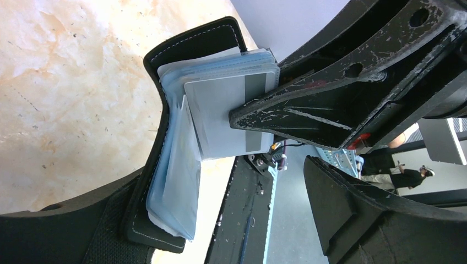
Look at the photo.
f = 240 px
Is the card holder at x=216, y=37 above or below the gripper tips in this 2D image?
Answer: above
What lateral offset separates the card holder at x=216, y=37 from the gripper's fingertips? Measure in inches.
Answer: left: 0.5 inches
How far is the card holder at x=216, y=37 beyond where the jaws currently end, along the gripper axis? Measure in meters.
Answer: about 0.043 meters
